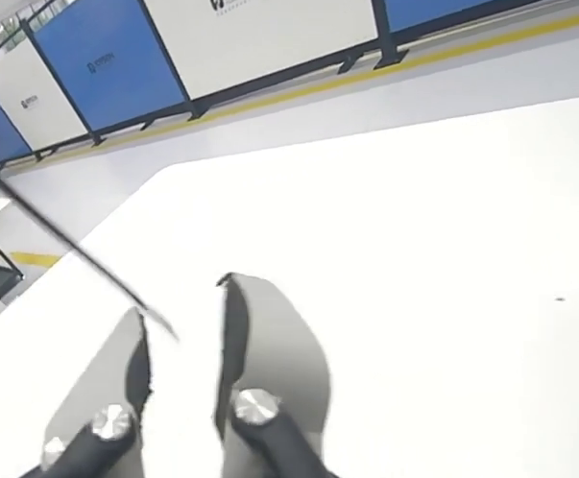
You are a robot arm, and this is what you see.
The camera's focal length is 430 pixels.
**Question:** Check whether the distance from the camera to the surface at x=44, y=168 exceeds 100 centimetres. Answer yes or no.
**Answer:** Yes

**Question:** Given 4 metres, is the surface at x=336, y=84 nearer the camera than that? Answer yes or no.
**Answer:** Yes

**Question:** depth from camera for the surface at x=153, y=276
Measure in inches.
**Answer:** 16.8 inches

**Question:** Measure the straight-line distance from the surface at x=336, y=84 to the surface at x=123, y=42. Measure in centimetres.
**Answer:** 139.3 centimetres

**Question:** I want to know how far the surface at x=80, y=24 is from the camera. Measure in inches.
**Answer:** 107.5 inches

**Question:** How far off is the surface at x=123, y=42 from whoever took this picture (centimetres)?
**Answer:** 271.9 centimetres

